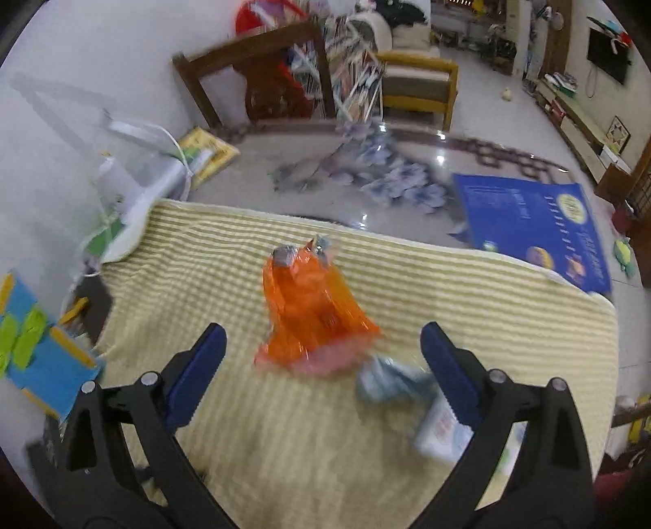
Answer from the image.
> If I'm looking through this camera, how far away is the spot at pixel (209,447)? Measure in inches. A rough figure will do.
The spot at pixel (209,447) sits about 7 in away.
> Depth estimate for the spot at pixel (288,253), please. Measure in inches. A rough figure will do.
Close to 8 in.
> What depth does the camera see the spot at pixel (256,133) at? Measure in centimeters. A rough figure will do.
I'd say 44 cm.
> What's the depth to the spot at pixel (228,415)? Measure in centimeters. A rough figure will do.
19 cm.
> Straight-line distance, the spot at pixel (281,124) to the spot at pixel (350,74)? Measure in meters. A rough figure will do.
Estimated: 0.79 m.
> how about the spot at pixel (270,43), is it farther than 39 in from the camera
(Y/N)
N
